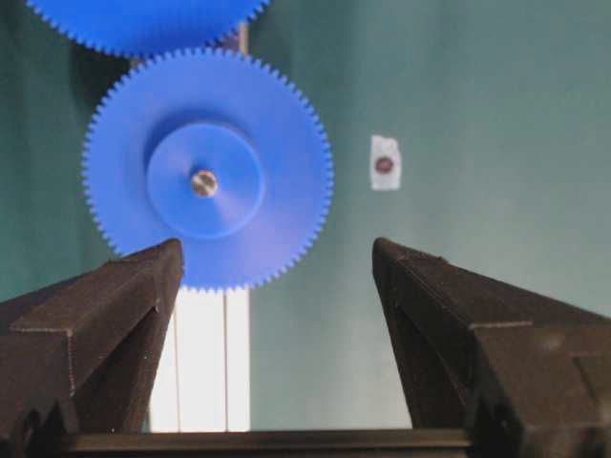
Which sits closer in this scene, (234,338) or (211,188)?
(211,188)

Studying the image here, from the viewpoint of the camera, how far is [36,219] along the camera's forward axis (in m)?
0.384

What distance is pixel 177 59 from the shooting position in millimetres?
293

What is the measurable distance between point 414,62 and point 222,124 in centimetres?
13.6

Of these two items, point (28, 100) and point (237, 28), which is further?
point (28, 100)

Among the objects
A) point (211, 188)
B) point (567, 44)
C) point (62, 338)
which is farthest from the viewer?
point (567, 44)

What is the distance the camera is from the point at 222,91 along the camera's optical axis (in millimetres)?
296

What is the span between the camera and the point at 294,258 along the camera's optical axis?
1.051 ft

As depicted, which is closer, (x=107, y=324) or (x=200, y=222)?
(x=107, y=324)

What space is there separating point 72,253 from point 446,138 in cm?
24.8

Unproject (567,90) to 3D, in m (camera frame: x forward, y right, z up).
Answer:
(0.369, 0.166, 0.082)

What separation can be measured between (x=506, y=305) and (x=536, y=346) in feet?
0.050

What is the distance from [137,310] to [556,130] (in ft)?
1.058

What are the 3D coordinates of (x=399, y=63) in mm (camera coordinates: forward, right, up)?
(363, 63, 97)

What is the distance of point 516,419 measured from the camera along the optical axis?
82 mm

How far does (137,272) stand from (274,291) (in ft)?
0.884

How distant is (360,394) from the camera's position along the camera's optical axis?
416 mm

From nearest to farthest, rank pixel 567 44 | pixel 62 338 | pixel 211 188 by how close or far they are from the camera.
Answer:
pixel 62 338
pixel 211 188
pixel 567 44

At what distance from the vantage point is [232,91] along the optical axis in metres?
0.296

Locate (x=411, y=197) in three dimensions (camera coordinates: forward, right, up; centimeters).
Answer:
(38.4, 7.4, 1.8)

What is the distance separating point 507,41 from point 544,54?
0.080ft

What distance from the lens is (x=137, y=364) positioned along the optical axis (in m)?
0.134

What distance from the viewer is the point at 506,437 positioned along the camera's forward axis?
0.085m
